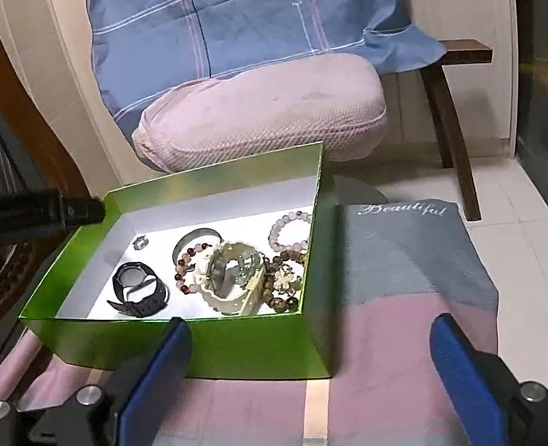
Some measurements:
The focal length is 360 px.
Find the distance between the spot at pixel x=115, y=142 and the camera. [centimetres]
About 134.6 centimetres.
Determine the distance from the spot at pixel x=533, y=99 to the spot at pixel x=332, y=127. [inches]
The distance is about 35.7 inches.
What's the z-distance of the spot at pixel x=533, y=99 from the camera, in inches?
About 33.6 inches from the camera.
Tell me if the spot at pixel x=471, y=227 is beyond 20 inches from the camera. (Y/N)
Y
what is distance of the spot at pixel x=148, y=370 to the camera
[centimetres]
Approximately 8.7 centimetres.
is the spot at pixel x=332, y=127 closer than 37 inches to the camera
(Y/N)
Y
